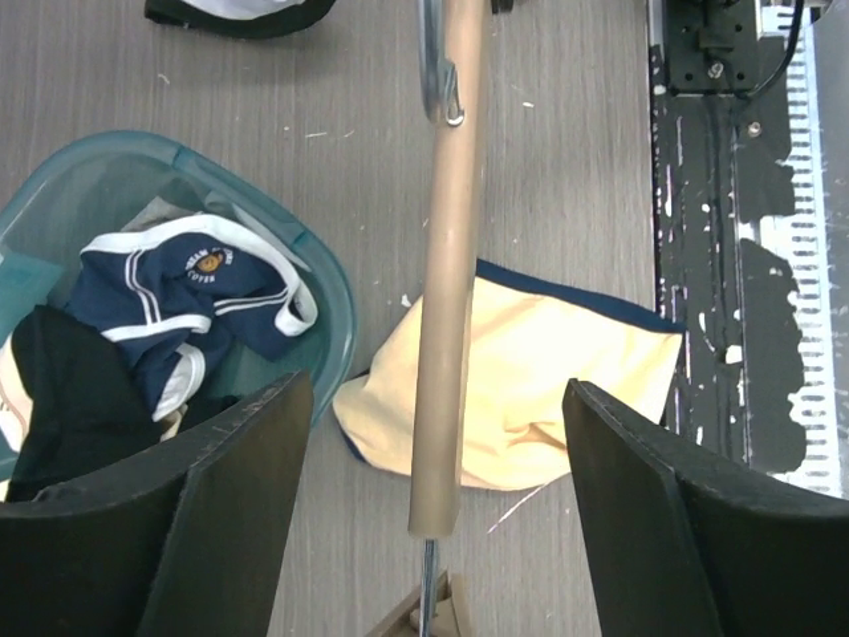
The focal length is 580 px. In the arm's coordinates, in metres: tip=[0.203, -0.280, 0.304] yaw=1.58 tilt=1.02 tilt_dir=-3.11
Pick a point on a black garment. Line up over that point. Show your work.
Black garment: at (288, 25)
Spot straight below the gripper: (433, 390)
Offset right in the image ~ -0.126 m
Offset up in the image ~ 0.286 m
Image right, in the arm's axes = (cos(yaw), sin(yaw)) = (cos(1.58), sin(1.58)) = (-0.009, 1.000)
Image up, in the arm's axes = (-sin(yaw), cos(yaw)) = (-1.000, -0.009)
Move = offset right * image right + offset up * image up = -0.126 * (-0.009, 1.000) + 0.286 * (-1.000, -0.009) = (-0.285, -0.129) m
Target = tip + move = (0.203, -0.280) + (-0.285, -0.129) = (-0.082, -0.409) m
Distance to move = sqrt((-0.285)**2 + (-0.129)**2) = 0.313 m
Already lined up (within 0.02 m)? 0.313 >= 0.02, so no
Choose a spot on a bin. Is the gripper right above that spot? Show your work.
Bin: at (93, 185)
Spot straight below the gripper: (433, 390)
Offset right in the image ~ -0.254 m
Offset up in the image ~ 0.151 m
Image right, in the arm's axes = (cos(yaw), sin(yaw)) = (cos(1.58), sin(1.58)) = (-0.009, 1.000)
Image up, in the arm's axes = (-sin(yaw), cos(yaw)) = (-1.000, -0.009)
Move = offset right * image right + offset up * image up = -0.254 * (-0.009, 1.000) + 0.151 * (-1.000, -0.009) = (-0.149, -0.255) m
Target = tip + move = (0.203, -0.280) + (-0.149, -0.255) = (0.054, -0.535) m
Distance to move = sqrt((-0.149)**2 + (-0.255)**2) = 0.295 m
Lined up (within 0.02 m)? 0.295 >= 0.02, so no
